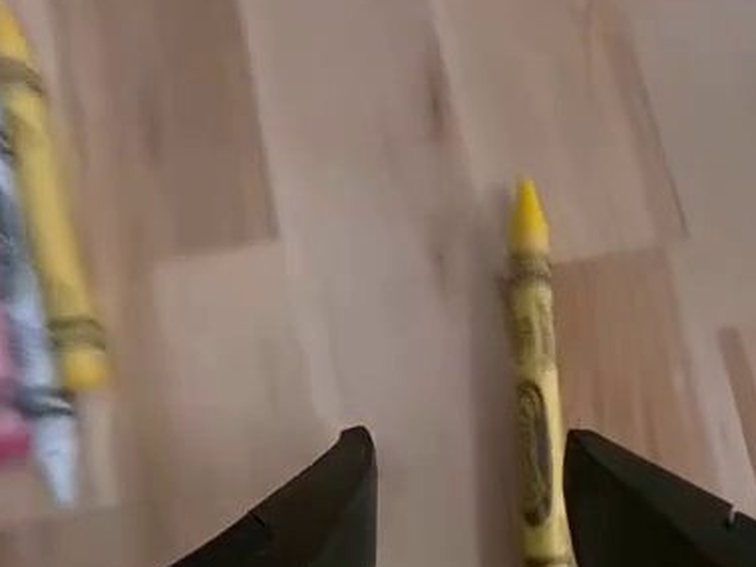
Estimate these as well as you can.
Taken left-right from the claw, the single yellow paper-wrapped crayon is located 0.5 inches right.
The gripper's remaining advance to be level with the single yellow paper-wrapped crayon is 1.0 inches.
